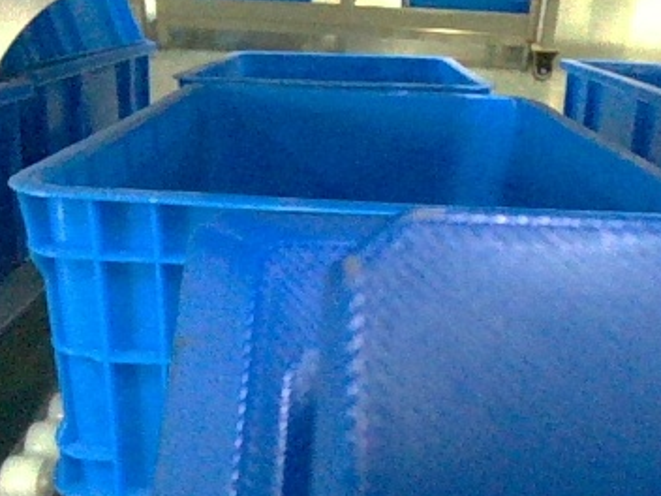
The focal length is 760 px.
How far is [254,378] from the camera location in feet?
0.260

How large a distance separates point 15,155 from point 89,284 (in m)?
0.395

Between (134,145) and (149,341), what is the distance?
0.590 ft

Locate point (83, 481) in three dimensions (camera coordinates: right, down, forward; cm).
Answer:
(-12.2, 11.6, 37.1)

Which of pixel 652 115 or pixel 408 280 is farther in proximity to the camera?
pixel 652 115

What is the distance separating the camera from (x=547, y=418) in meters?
0.066

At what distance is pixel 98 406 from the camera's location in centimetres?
35.6

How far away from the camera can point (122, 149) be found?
1.488ft

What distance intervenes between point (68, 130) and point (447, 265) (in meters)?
0.823

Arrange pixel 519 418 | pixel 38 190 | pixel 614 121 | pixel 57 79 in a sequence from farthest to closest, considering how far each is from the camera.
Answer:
pixel 614 121 > pixel 57 79 > pixel 38 190 > pixel 519 418

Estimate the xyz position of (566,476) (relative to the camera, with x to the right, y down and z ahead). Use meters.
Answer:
(0.020, 0.020, 0.063)

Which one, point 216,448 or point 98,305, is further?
point 98,305

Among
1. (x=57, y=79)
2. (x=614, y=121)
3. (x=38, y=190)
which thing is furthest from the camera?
(x=614, y=121)

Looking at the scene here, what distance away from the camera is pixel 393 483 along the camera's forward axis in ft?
0.199

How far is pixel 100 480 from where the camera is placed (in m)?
0.369

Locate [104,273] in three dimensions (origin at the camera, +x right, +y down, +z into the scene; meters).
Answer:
(-0.096, 0.011, 0.327)

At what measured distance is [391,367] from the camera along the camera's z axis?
0.067 m

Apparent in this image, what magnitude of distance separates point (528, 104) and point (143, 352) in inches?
17.95

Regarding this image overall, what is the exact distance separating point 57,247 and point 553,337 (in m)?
0.291

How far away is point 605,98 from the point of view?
3.104 ft

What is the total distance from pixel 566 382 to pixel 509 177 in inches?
26.06

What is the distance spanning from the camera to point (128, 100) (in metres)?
1.035

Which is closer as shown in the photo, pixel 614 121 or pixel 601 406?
pixel 601 406
